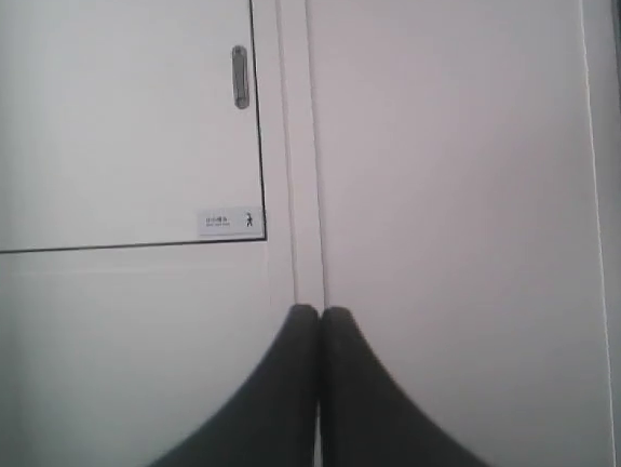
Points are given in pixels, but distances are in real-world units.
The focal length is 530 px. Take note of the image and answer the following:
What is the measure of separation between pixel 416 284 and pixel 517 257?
19.9 centimetres

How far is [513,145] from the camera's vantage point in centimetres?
102.7

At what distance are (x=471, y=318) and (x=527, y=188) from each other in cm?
27.3

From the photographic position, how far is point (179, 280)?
4.007 ft

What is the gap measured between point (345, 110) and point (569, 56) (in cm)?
44.1

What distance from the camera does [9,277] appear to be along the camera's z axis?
1.324 meters

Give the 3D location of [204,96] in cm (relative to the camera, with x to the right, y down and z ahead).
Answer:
(-23.7, -30.6, 118.3)

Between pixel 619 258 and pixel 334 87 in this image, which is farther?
pixel 334 87

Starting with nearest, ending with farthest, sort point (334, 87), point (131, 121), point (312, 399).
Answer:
1. point (312, 399)
2. point (334, 87)
3. point (131, 121)

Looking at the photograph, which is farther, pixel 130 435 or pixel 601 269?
pixel 130 435

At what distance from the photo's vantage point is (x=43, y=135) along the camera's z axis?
4.151ft

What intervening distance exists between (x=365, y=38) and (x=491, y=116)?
0.303m

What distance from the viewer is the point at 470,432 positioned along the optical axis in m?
1.060

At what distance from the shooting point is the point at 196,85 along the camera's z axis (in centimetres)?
118.5

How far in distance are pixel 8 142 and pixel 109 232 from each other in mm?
334

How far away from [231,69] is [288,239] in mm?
396

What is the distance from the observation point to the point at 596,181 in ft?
3.251

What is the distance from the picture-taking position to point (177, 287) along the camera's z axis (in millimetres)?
1223

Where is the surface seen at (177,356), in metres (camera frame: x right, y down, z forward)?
(-0.299, 0.275, 1.227)

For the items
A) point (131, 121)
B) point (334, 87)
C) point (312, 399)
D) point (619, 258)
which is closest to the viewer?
point (312, 399)

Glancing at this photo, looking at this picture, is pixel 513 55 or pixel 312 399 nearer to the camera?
pixel 312 399

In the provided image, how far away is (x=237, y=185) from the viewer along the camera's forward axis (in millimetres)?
1185

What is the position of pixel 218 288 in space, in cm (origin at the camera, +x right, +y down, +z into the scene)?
(-20.4, 12.1, 119.9)
